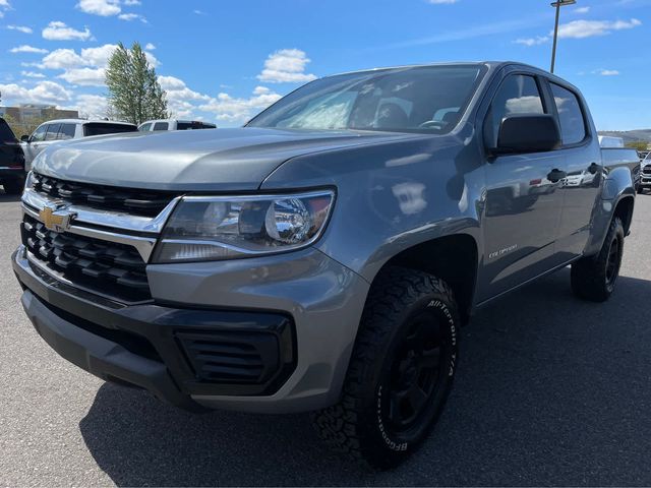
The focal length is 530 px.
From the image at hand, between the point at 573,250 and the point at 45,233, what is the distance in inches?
133

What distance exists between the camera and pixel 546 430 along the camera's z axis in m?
2.58

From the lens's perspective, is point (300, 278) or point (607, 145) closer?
point (300, 278)

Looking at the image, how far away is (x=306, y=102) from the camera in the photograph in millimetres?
3512

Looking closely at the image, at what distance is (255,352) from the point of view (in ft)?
5.58

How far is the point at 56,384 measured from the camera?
292cm

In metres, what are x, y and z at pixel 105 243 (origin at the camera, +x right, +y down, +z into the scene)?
(-0.80, 0.00, 1.93)

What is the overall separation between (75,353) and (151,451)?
634 millimetres

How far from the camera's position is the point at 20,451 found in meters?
2.29

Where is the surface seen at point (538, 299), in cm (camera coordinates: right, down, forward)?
(196, 51, 486)

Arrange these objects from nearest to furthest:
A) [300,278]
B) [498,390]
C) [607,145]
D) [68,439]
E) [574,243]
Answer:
1. [300,278]
2. [68,439]
3. [498,390]
4. [574,243]
5. [607,145]

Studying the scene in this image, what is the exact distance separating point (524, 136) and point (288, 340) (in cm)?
157

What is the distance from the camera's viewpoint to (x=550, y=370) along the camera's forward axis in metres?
3.29

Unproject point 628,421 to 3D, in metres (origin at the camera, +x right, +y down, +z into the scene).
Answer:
(1.54, 0.90, 2.69)

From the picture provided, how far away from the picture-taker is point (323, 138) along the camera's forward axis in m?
2.28

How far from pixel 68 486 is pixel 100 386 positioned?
0.87 metres

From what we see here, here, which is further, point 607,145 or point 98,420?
point 607,145

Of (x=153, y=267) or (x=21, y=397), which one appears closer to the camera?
(x=153, y=267)

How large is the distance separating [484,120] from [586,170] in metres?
1.46

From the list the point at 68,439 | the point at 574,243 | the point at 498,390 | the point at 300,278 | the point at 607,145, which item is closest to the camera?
the point at 300,278

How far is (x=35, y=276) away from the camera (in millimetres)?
2240

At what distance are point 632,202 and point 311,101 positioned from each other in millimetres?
3314

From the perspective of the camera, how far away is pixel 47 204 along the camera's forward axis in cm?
223
